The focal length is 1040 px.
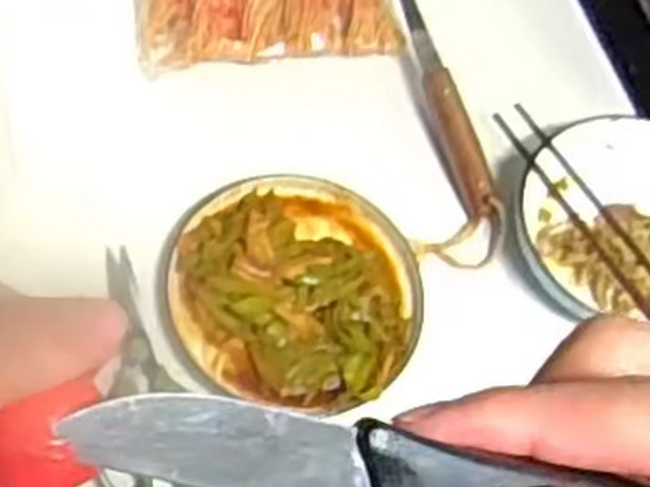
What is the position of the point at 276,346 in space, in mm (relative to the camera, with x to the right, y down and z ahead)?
(-40, 80, 806)

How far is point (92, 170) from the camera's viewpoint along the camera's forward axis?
839 mm

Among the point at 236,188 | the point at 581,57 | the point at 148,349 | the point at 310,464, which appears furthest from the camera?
the point at 581,57

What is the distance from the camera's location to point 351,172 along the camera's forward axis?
0.90 meters

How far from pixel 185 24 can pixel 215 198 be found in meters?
0.17

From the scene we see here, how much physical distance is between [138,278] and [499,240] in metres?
0.30

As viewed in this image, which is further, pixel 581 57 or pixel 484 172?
pixel 581 57

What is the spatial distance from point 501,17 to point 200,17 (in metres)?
0.34

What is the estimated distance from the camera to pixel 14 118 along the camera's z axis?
2.674 ft

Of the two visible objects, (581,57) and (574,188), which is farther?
(581,57)

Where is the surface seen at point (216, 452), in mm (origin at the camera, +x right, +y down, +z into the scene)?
(-20, 38, 188)

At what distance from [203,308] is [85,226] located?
118 mm

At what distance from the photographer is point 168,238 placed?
0.85m

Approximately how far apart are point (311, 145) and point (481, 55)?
281mm

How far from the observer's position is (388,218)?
0.88 metres

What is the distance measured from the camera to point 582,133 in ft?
3.21

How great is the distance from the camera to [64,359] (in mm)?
176

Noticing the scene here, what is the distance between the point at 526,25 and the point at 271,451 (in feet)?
3.13

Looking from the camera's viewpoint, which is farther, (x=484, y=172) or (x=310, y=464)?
(x=484, y=172)

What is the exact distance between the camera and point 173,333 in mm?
811

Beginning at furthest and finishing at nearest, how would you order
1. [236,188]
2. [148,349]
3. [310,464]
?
[236,188]
[148,349]
[310,464]

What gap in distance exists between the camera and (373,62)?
951mm

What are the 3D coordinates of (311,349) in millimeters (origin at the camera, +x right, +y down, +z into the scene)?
(-13, 83, 813)
